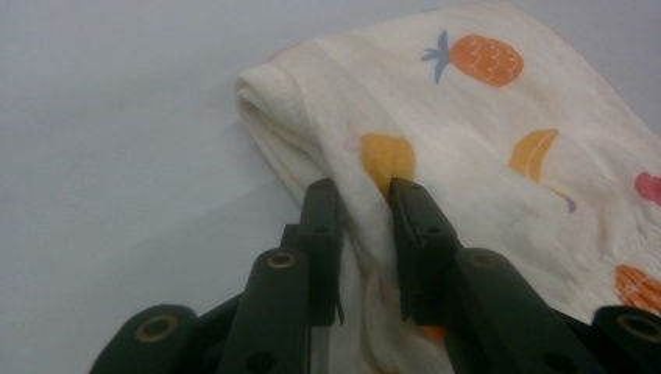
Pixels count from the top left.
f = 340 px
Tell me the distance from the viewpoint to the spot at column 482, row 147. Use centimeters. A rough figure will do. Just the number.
10

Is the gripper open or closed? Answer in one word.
Closed

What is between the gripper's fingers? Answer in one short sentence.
A fold of the cream fabric is between the gripper's fingers.

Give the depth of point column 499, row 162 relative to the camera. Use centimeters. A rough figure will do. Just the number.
10

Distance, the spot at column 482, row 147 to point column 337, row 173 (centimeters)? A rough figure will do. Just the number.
5

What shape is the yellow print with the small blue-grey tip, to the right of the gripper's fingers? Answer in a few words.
A curved crescent, like a banana

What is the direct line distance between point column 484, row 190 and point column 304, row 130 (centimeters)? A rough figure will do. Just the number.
5

